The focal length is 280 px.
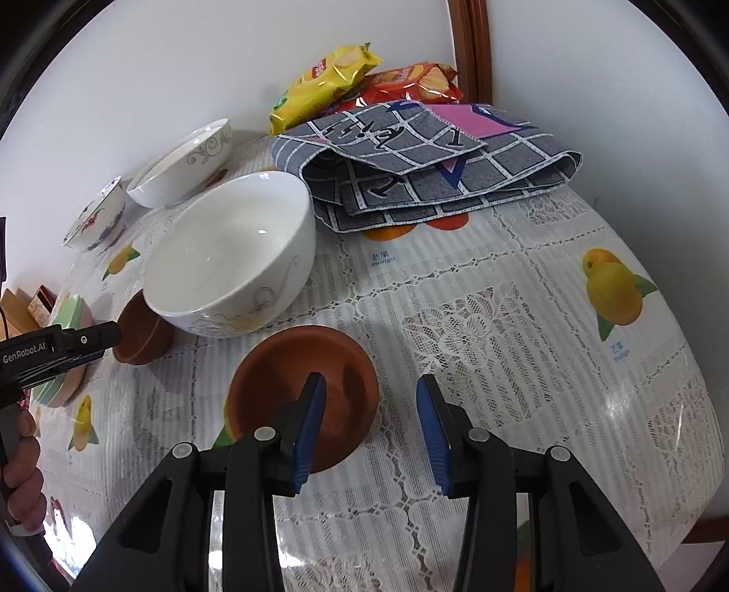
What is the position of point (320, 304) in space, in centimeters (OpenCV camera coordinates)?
(-3.2, -0.3, 17.7)

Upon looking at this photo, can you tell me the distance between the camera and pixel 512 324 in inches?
5.74

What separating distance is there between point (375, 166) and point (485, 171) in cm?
9.0

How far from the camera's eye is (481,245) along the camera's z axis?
180 millimetres

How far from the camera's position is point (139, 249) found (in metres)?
0.28

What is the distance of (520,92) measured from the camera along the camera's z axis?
313mm

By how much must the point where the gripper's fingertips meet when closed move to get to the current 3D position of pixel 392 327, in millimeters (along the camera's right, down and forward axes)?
(11, -27, 30)

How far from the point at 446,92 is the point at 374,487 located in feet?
1.26

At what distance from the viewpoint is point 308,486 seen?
4.62 inches

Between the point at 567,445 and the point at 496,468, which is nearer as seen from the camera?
the point at 496,468

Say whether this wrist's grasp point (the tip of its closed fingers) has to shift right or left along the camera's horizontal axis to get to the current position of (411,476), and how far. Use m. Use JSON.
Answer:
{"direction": "right", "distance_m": 0.018}

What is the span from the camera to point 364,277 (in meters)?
0.18

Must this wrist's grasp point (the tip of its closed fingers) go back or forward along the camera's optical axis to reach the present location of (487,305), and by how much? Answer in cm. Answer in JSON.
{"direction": "forward", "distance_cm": 2.6}

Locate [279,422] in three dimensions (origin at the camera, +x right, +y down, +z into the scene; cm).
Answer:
(-2.9, 3.6, 8.2)

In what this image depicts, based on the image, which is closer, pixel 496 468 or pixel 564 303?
pixel 496 468

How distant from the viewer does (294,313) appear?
17.7cm

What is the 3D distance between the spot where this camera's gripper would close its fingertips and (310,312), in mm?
70

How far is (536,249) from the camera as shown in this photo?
171 mm

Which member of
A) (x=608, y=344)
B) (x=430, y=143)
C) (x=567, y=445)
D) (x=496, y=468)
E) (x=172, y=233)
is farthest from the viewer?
(x=430, y=143)

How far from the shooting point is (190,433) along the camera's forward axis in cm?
14.0

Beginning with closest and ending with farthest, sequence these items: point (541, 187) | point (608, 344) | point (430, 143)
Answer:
point (608, 344) < point (541, 187) < point (430, 143)

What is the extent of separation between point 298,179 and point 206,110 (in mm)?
420

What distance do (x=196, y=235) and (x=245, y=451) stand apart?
175 millimetres

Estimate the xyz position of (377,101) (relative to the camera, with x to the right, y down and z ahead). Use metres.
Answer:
(0.010, -0.275, 0.295)

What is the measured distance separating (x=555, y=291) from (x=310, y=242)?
0.15 meters

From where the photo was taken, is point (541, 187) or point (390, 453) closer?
point (390, 453)

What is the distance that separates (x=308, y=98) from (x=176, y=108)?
28.2cm
